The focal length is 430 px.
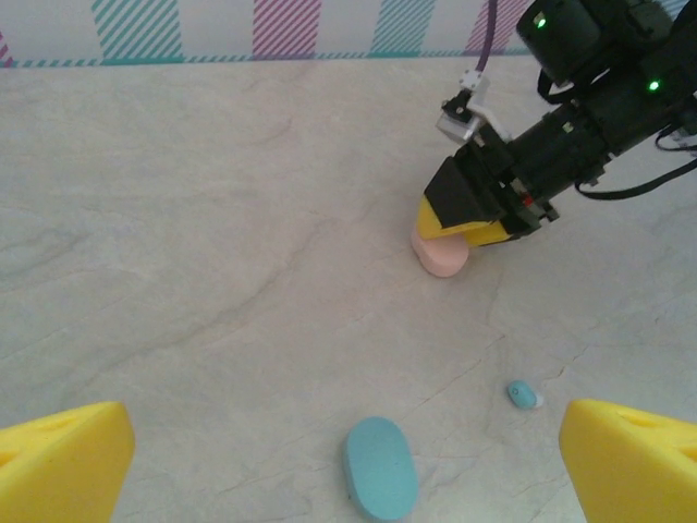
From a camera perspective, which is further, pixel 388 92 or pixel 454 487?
pixel 388 92

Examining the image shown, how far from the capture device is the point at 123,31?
473mm

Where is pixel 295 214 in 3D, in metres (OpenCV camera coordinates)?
(-0.043, -0.045, 0.397)

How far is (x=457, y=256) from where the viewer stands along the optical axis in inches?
14.79

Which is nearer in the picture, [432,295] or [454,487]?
[454,487]

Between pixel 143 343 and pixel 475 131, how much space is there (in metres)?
0.312

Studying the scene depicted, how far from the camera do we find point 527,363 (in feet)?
1.156

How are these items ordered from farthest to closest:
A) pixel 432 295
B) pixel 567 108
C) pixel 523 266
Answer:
pixel 523 266 > pixel 432 295 > pixel 567 108

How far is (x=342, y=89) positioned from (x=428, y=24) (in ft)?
0.680

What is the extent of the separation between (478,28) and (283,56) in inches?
12.70

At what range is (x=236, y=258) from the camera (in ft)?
1.165

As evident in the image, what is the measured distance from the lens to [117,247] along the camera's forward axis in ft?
1.107

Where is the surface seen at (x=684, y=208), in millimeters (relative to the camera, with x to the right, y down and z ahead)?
(432, -69, 534)

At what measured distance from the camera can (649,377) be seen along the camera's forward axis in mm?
369

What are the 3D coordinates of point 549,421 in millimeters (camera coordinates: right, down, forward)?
(159, 121, 326)

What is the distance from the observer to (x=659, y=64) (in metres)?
0.260

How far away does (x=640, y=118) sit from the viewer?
0.286 metres

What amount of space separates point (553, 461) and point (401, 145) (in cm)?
34.4

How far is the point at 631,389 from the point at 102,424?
40.6 cm

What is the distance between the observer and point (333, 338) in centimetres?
33.0

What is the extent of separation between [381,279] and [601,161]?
189 mm

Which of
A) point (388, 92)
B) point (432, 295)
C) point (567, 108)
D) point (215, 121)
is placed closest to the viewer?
point (567, 108)

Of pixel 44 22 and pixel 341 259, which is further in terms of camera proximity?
pixel 44 22
